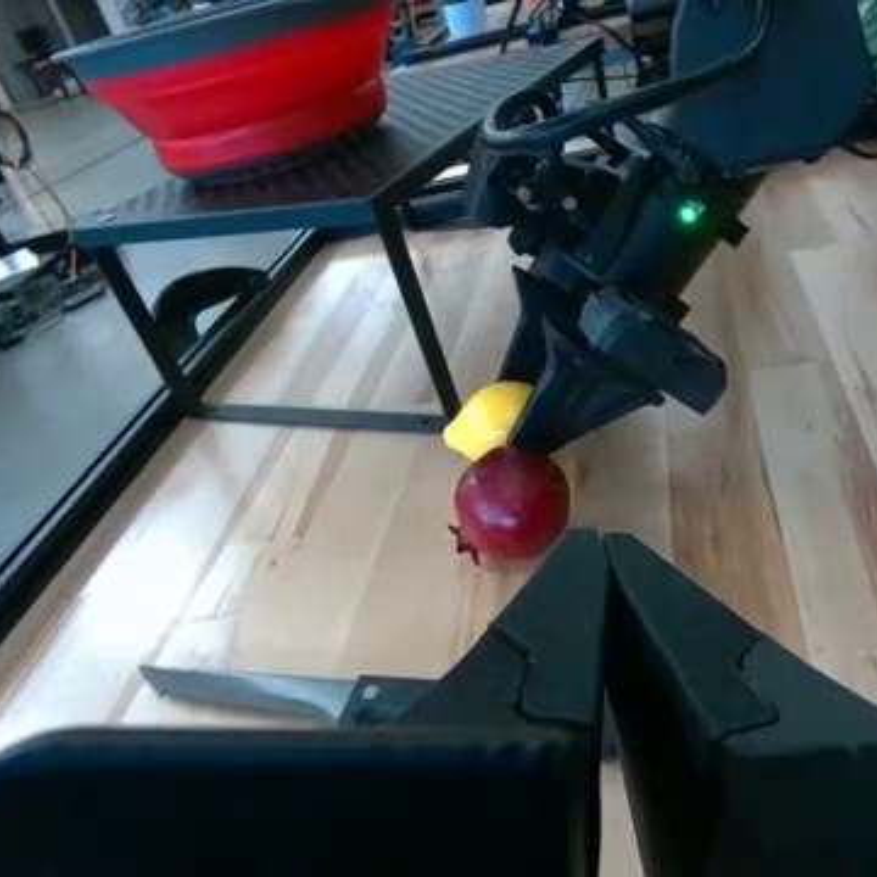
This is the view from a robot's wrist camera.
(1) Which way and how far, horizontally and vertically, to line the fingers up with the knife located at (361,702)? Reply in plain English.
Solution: Shift 0.072 metres left and 0.129 metres down.
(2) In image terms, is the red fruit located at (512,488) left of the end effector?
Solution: yes
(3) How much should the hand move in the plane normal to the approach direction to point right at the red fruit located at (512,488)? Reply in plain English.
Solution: It's 0.018 metres left and 0.070 metres down in the gripper's frame.
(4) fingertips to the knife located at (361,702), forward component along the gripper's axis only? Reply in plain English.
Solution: Around 0.139 metres forward.
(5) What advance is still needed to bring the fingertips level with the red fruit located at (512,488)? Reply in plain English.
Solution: 0.197 metres from the fingertips.
